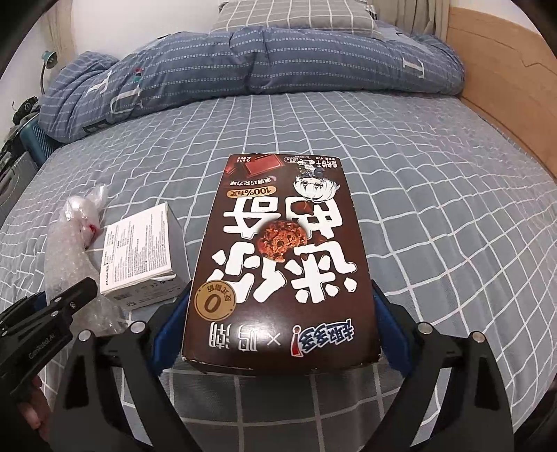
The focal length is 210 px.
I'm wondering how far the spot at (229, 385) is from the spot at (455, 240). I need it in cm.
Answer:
~24.7 centimeters
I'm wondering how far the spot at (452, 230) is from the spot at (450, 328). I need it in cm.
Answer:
~11.3 centimeters
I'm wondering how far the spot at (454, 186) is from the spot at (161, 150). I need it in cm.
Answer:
~48.8 centimeters
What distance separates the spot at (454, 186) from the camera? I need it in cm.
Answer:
~22.8 centimeters
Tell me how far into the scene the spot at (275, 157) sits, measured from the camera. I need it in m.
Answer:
~0.161 meters
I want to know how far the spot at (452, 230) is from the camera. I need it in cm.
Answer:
~18.5 centimeters
